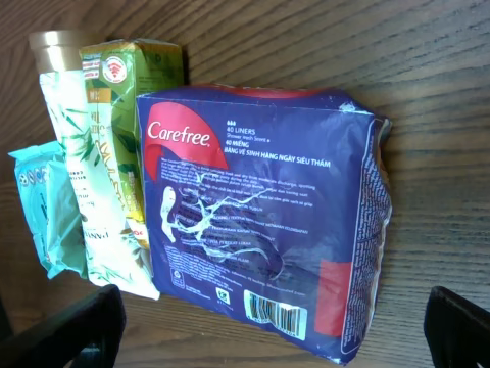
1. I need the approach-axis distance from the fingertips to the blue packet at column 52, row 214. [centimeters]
17.6 centimeters
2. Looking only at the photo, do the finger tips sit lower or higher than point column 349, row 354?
higher
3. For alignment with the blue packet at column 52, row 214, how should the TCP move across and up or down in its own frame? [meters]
0.193 meters left, then 0.073 meters down
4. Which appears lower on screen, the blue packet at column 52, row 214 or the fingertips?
the fingertips
